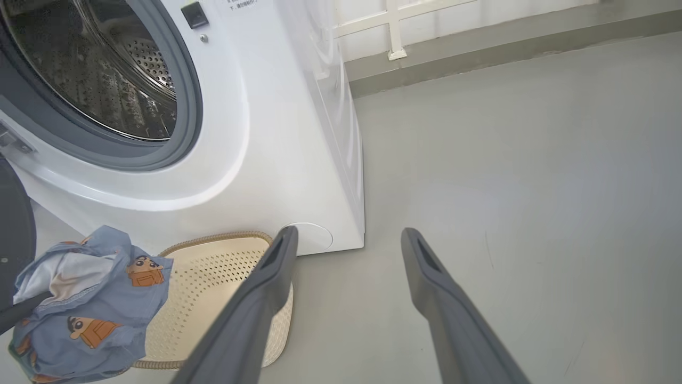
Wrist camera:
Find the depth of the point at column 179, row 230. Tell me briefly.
Somewhere near 50.4 cm.
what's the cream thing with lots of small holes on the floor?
It's a plastic laundry basket.
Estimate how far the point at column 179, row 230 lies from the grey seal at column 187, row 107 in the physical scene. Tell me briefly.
approx 27.2 cm
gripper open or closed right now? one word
Open
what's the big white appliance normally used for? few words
washing clothes
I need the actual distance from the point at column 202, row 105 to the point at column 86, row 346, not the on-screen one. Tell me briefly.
Somewhere around 29.8 cm.
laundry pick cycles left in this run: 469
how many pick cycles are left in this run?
There are 469 pick cycles left.
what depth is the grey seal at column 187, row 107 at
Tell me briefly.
Around 34.0 cm.
